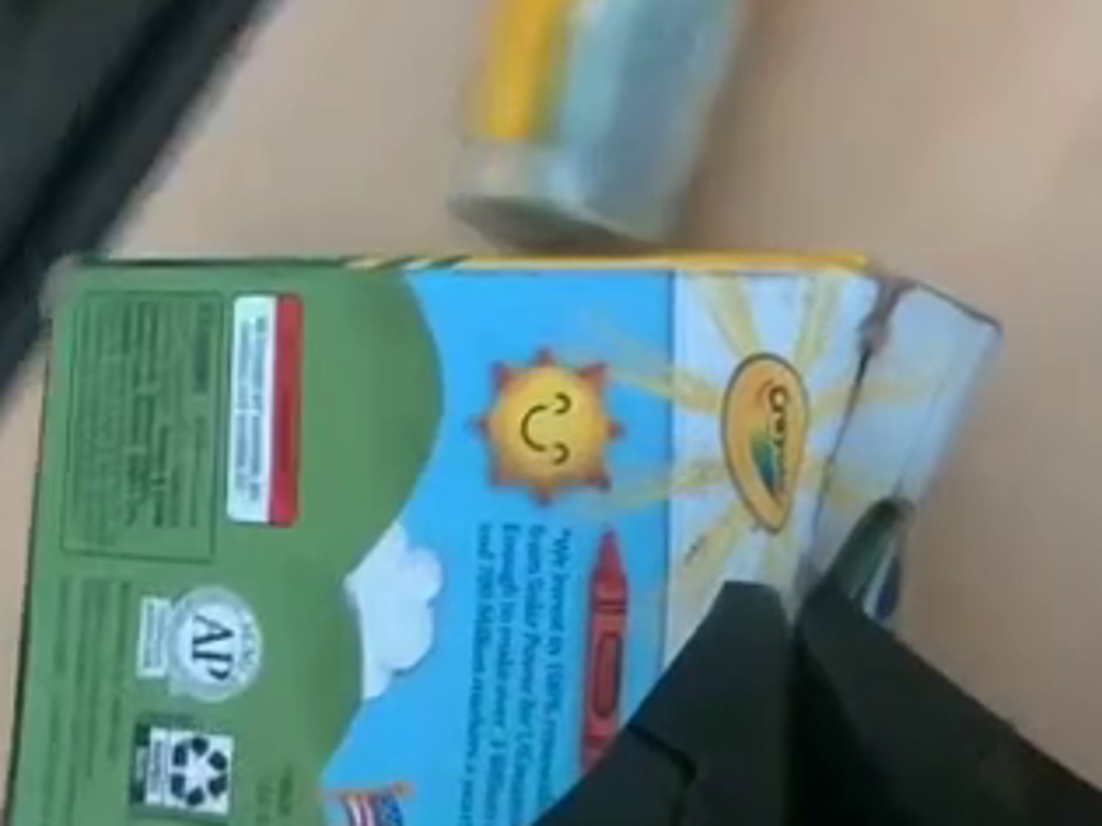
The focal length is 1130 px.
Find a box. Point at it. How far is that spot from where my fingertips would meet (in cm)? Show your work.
Where the fingertips would meet: at (800, 634), depth ≈ 10.9 cm
Box: at (421, 481), depth ≈ 12.6 cm
Ahead = object depth - fingertip depth = 12.6 - 10.9 = 1.7 cm
Right of the fingertips ≈ -4.1 cm
Down from the fingertips ≈ -1.4 cm
Distance = √(ahead² + right² + down²) = √(1.7² + (-4.1)² + (-1.4)²) = 4.7 cm
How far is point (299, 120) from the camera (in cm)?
16.3
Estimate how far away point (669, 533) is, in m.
0.119
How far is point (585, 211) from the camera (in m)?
0.129
